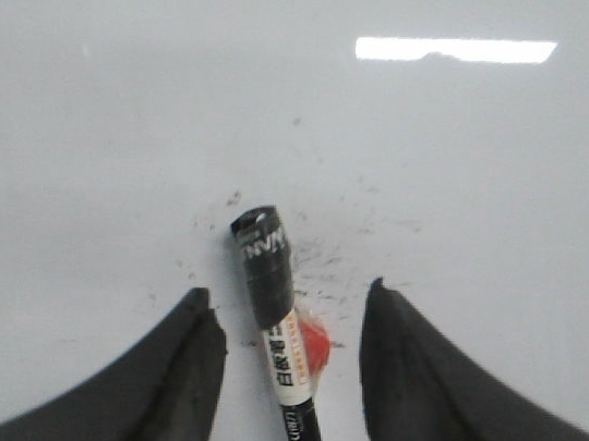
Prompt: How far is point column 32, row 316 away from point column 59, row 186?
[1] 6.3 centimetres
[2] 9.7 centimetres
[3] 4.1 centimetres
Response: 1

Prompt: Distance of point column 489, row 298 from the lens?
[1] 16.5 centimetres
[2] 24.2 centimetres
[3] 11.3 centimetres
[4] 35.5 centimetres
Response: 2

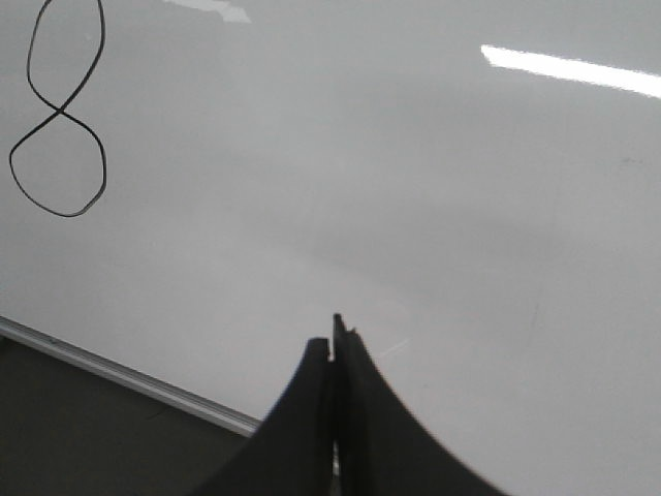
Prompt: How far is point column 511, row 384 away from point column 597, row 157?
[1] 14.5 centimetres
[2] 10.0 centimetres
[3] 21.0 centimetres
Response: 1

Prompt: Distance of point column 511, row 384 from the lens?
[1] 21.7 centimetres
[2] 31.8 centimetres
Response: 2

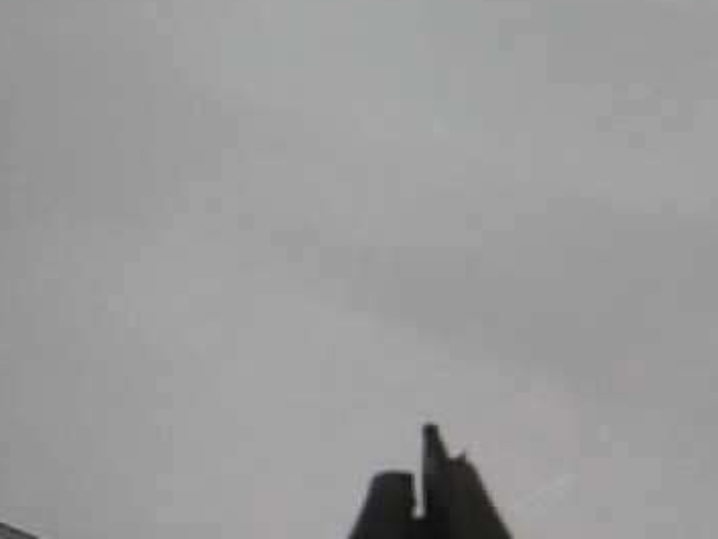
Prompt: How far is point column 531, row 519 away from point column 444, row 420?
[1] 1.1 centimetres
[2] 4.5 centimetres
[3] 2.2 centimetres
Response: 2

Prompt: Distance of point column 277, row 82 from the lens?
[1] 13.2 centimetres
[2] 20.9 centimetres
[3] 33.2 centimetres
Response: 3

